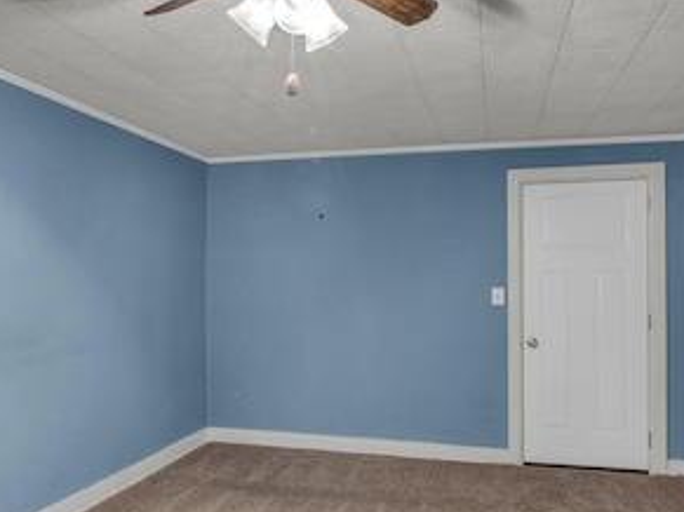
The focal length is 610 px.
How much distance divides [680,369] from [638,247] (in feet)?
2.89

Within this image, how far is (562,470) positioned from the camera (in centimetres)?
421

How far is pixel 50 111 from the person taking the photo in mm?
3280

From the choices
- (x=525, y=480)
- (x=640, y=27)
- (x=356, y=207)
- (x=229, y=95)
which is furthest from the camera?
(x=356, y=207)

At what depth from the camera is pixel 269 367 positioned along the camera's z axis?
4856 millimetres

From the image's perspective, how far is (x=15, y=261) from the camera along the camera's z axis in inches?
118

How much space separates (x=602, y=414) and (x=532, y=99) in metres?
2.28

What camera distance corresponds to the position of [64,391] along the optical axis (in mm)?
3317

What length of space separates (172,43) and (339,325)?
2.71 metres

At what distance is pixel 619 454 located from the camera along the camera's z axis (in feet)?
13.8

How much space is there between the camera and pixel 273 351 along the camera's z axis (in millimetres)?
4857

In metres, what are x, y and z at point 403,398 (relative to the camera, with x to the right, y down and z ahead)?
(0.46, 1.10, 4.60)

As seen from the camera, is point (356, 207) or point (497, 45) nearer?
point (497, 45)

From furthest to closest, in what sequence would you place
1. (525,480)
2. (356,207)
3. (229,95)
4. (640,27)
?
1. (356,207)
2. (525,480)
3. (229,95)
4. (640,27)

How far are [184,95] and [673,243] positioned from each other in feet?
11.0

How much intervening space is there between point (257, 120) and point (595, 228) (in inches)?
97.0

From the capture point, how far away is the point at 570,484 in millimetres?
3932

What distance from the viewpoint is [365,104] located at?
3.52 m

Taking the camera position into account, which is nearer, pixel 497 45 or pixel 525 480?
pixel 497 45

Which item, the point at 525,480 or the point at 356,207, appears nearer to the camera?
the point at 525,480

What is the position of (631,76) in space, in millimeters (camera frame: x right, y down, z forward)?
(1417, -873, 3070)

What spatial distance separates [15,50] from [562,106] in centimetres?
285

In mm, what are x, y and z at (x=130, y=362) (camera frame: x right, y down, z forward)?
(-1401, 716, 3938)
